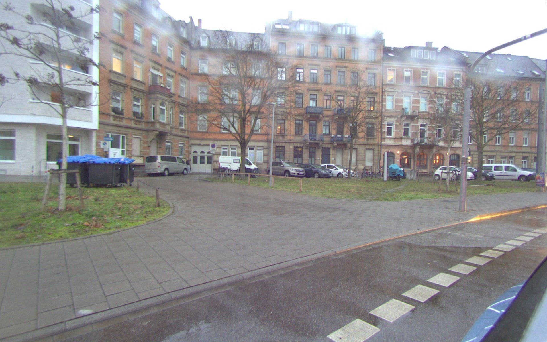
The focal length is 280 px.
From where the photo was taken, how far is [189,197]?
37.0 ft

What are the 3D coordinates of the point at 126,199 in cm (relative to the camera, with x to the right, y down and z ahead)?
(-522, 110, 1026)

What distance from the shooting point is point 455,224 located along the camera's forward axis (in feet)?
26.0

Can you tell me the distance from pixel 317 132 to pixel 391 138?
1073cm

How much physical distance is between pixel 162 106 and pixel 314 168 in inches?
698

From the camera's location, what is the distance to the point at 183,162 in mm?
29775

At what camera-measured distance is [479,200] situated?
12.5m

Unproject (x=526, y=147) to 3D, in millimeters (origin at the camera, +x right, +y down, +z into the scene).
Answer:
(38624, -2895, 42508)

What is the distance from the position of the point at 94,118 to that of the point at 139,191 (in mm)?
15721

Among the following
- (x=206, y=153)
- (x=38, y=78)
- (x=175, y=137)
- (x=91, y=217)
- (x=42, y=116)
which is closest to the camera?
(x=38, y=78)

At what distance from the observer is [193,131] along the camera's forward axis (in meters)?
36.9

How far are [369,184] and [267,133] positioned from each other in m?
20.3

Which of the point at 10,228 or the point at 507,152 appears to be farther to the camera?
the point at 507,152

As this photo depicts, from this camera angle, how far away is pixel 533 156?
42.7 m

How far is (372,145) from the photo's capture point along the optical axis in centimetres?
3976

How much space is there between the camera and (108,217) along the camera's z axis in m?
6.83

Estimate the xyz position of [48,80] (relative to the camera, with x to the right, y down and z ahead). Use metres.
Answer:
(-5.09, -1.94, 6.51)

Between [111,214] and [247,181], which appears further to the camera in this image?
[247,181]

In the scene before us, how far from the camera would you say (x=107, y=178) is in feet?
45.4

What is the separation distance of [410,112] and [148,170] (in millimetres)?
35418

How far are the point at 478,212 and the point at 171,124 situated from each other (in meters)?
31.5

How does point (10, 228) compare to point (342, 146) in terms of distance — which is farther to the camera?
point (342, 146)

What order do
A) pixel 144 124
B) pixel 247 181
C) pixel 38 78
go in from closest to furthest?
pixel 38 78 → pixel 247 181 → pixel 144 124
